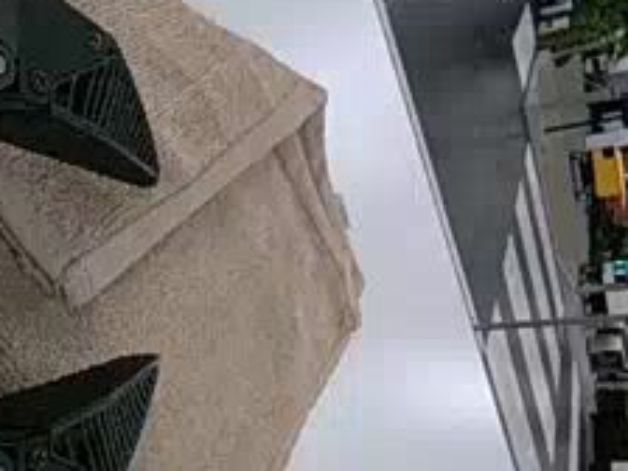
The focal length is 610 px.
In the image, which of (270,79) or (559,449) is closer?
(270,79)

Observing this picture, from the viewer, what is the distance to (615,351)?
7423mm

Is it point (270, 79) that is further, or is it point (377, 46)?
point (377, 46)

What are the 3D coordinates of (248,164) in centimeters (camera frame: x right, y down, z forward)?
(-2.8, -3.1, 27.6)

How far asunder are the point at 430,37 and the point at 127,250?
3713mm

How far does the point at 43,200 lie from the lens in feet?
0.649

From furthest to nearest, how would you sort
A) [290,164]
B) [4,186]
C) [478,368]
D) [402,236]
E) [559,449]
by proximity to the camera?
1. [559,449]
2. [478,368]
3. [402,236]
4. [290,164]
5. [4,186]

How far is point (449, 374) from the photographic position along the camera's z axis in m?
0.549

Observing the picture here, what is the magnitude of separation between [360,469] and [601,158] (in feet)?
31.346

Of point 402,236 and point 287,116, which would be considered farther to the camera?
point 402,236

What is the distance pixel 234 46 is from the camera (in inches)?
11.23

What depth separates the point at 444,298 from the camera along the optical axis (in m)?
0.565

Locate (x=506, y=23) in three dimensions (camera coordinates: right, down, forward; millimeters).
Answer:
(1925, -2113, 6007)

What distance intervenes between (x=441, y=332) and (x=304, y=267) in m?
0.253

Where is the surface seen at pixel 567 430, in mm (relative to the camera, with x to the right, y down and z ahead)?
(2845, 2184, 6445)

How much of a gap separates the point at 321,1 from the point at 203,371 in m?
0.275

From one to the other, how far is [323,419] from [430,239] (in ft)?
0.815

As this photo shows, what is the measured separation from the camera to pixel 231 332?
273mm

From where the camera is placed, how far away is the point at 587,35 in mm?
7853

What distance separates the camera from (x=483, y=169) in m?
4.420

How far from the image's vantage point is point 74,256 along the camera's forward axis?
0.202 meters

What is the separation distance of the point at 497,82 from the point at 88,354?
552.4cm

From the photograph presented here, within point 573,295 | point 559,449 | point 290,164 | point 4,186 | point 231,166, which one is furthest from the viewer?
point 573,295
